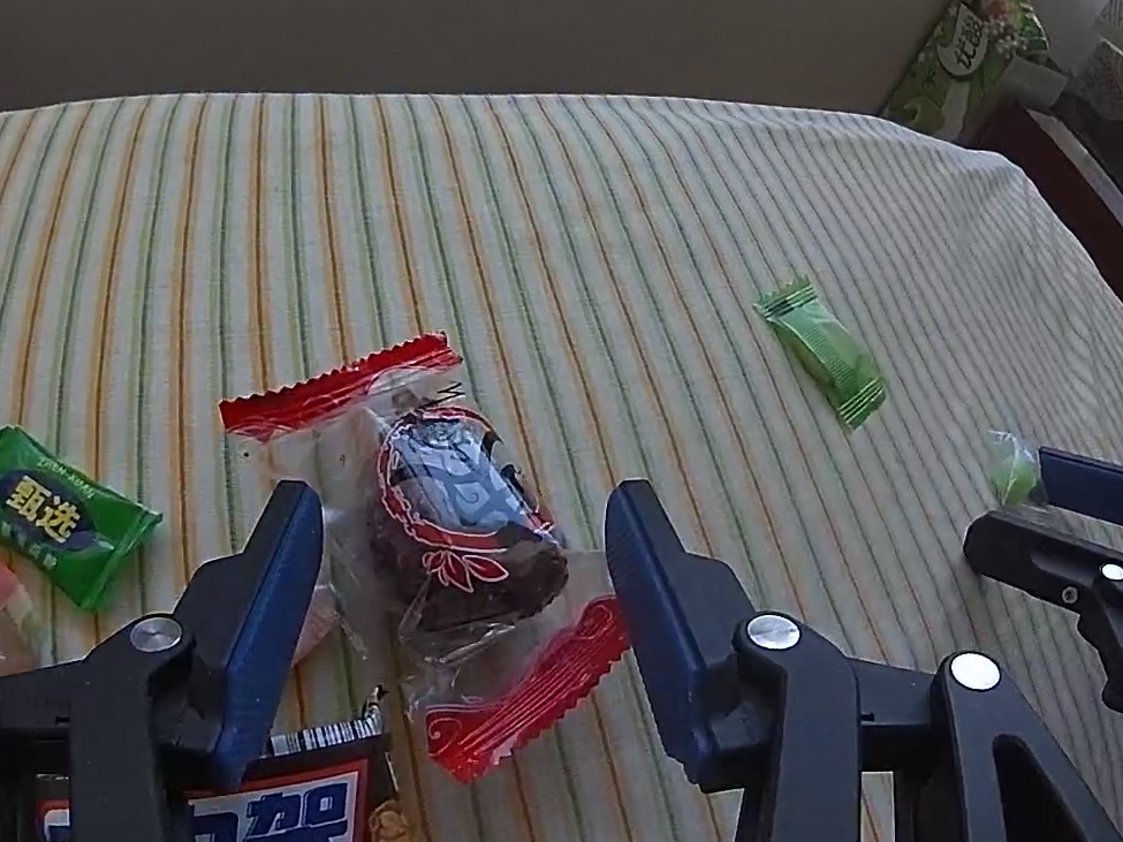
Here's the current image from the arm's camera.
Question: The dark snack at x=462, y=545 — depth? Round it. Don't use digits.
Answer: eleven centimetres

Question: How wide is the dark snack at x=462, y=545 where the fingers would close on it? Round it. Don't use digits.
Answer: three centimetres

